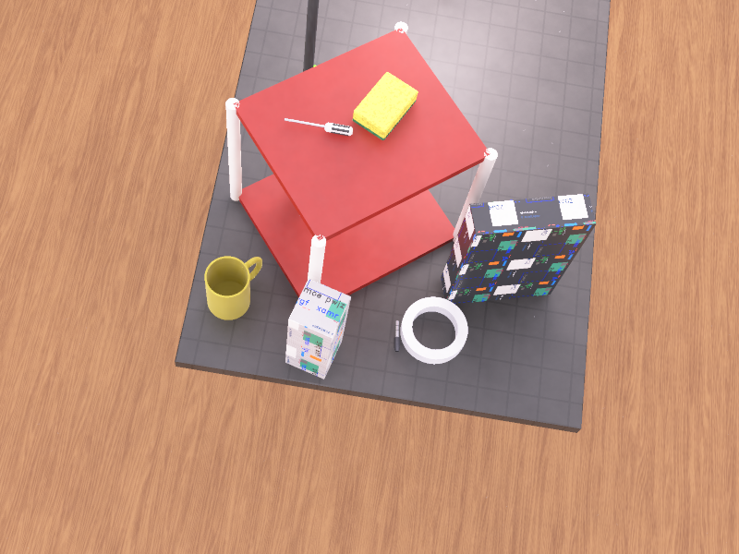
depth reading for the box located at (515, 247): 1.66 m
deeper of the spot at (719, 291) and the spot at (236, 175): The spot at (719, 291)
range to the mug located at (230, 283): 1.83 m
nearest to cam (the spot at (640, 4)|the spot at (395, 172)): The spot at (395, 172)
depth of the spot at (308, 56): 1.85 m
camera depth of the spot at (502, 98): 2.02 m
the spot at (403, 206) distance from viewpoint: 1.90 m
